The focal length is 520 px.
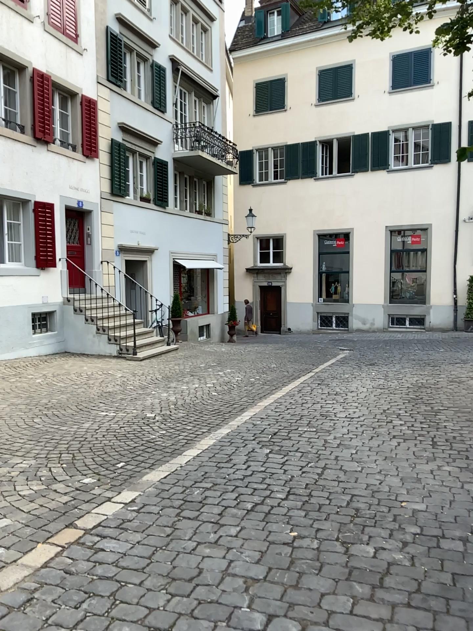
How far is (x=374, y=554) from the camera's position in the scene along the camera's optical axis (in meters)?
2.68

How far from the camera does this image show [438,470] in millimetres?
3898

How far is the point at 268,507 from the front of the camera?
328 centimetres

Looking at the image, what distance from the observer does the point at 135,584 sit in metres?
2.41

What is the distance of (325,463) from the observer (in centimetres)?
411

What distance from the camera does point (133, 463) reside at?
13.6 feet

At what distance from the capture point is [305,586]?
238cm

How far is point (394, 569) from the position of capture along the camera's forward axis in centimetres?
254

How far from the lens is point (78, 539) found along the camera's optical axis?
2871mm

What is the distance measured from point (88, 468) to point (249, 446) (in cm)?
137

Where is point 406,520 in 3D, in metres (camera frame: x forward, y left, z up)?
(3.08, -0.99, -1.21)

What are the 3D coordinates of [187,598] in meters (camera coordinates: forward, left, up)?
(2.29, 0.22, -1.24)

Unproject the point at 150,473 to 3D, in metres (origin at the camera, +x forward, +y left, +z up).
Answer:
(3.94, 0.66, -1.20)

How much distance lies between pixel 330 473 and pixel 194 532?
52.4 inches
